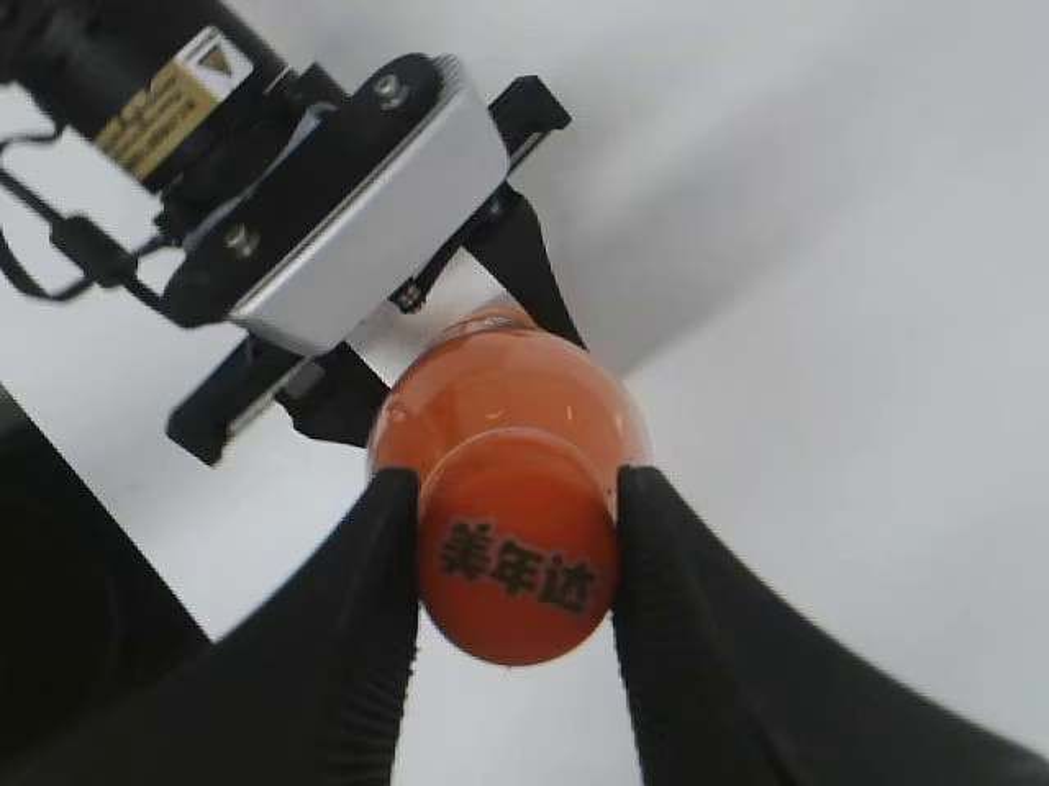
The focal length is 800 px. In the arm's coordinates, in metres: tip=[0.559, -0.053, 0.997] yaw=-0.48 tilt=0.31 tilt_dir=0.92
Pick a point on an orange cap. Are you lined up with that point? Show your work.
Orange cap: at (518, 564)
Spot straight below the gripper: (520, 531)
Gap right in the image ≈ -0.001 m
Gap up in the image ≈ -0.002 m
Image right, in the arm's axes = (cos(yaw), sin(yaw)) = (cos(-0.48), sin(-0.48)) = (0.887, -0.462)
Image up, in the arm's axes = (-sin(yaw), cos(yaw)) = (0.462, 0.887)
Move = gap right × image right + gap up × image up = -0.001 × (0.887, -0.462) + (-0.002) × (0.462, 0.887) = (-0.002, -0.001) m
Target = tip + move = (0.559, -0.053) + (-0.002, -0.001) = (0.557, -0.054) m
Length of the move = √((-0.002)² + (-0.001)²) = 0.002 m
Lined up (within 0.02 m)? 0.002 < 0.02, so yes
